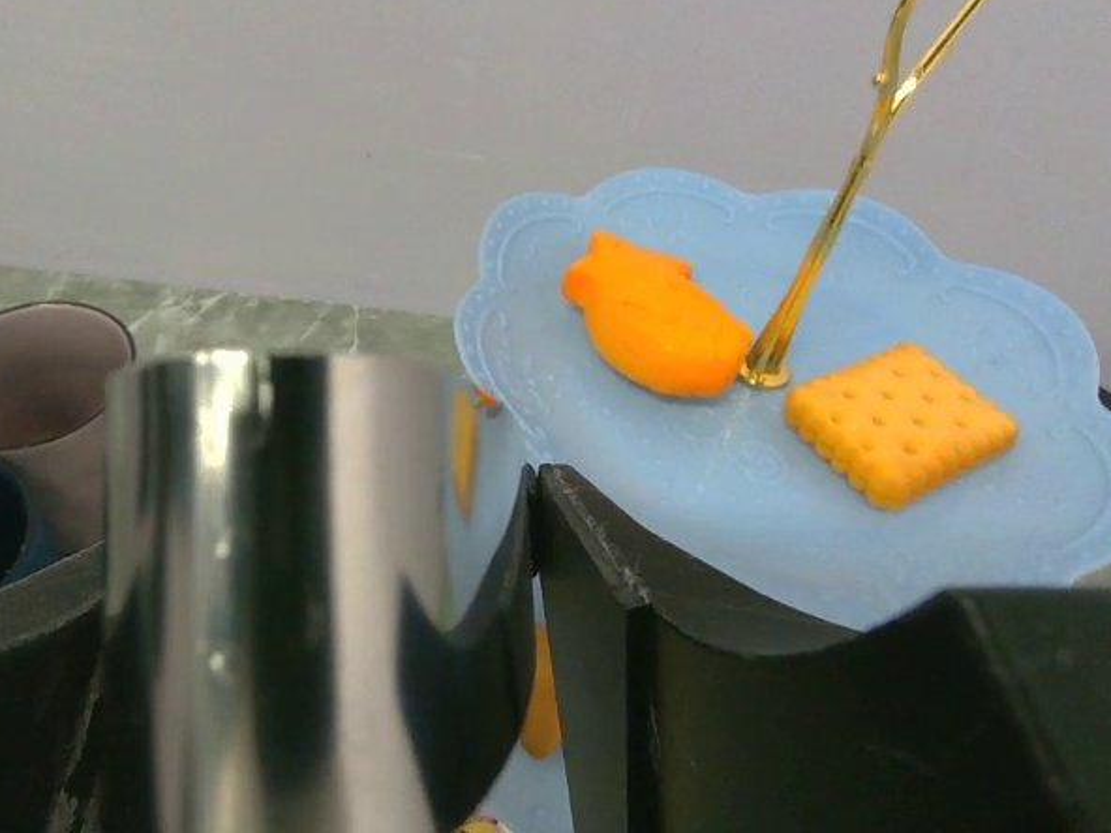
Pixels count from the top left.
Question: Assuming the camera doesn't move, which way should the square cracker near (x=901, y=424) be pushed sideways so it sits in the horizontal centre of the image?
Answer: left

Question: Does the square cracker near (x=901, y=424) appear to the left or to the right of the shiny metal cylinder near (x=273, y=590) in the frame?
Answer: right

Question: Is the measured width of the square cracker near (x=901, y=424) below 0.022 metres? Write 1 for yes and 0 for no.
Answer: 0

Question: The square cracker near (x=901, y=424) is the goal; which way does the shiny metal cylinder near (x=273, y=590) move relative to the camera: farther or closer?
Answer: farther

